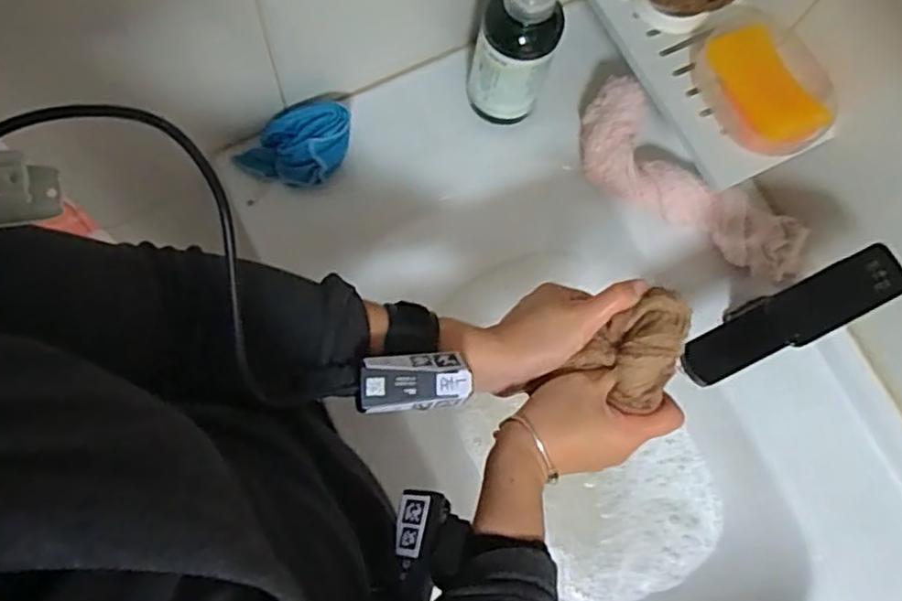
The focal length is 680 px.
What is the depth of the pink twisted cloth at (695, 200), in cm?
65.7
